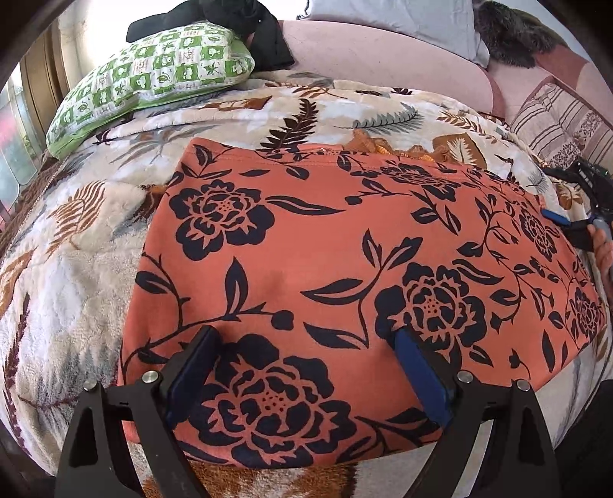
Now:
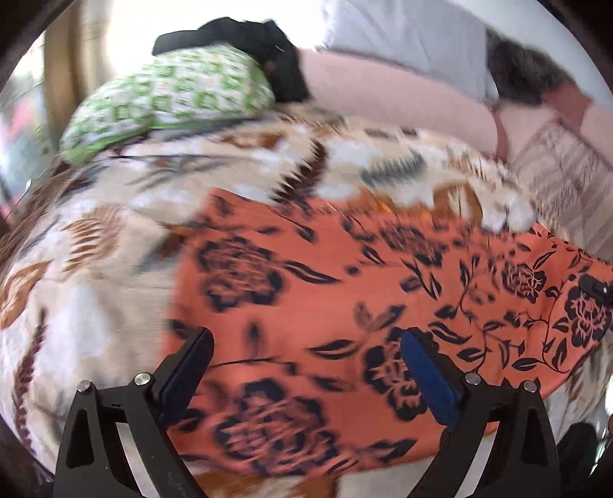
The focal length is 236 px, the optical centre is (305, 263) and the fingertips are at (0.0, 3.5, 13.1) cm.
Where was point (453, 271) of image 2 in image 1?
[470, 207]
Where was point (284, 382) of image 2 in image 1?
[275, 338]
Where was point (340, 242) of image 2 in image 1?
[337, 177]
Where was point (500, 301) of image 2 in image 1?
[524, 246]
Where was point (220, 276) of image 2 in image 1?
[201, 219]
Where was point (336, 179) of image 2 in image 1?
[329, 131]
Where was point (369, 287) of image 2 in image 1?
[377, 217]
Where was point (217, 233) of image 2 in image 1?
[197, 181]
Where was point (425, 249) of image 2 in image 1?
[434, 184]
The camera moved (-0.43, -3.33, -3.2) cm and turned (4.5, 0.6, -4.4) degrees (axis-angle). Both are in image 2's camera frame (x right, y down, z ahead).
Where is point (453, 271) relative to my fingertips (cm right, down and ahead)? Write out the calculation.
Same point in image 1: (470, 207)
Lens distortion: too large to triangulate
Depth ≈ 20.4 cm
Right of the camera ≈ 14.9 cm
Down from the camera ≈ 0.7 cm
From the fingertips = (right, down, depth) − fingertips = (14.9, 0.7, 20.4) − (0.0, 3.5, 13.1) = (14.9, -2.8, 7.3) cm
Would the fingertips close on that exact spot? no
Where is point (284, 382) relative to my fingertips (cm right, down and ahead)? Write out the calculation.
Same point in image 1: (275, 338)
Lens distortion: too large to triangulate
Depth ≈ 13.7 cm
Right of the camera ≈ -1.4 cm
Down from the camera ≈ 7.6 cm
From the fingertips = (right, down, depth) − fingertips = (-1.4, 7.6, 13.7) − (0.0, 3.5, 13.1) = (-1.4, 4.1, 0.6) cm
Would the fingertips close on that exact spot? no
